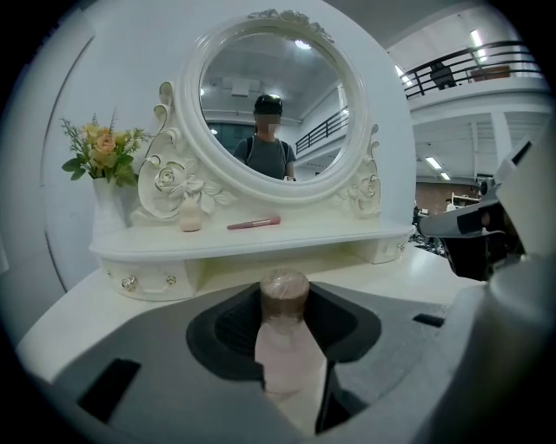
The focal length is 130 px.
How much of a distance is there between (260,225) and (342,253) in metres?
0.244

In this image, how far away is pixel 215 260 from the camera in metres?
0.263

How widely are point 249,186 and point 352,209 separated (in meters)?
0.293

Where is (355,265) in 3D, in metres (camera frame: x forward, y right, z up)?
(0.281, 0.183, -0.110)

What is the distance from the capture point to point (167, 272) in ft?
0.458

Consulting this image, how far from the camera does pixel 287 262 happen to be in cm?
29.9

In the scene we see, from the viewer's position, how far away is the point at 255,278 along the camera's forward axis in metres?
0.236

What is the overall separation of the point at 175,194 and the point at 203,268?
156 mm

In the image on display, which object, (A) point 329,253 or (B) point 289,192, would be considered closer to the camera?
(B) point 289,192

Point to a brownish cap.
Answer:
(285, 294)

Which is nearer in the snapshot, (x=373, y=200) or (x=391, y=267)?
(x=391, y=267)

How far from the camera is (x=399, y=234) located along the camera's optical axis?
0.259 m

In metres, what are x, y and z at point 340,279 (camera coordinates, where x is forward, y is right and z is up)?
(0.236, 0.123, -0.120)

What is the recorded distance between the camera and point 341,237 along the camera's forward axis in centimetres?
21.8

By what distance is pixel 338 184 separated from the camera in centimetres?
31.3

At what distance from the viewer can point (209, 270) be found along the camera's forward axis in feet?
0.793

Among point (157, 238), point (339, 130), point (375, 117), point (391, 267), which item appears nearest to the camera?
point (157, 238)

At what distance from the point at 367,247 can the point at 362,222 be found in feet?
0.257
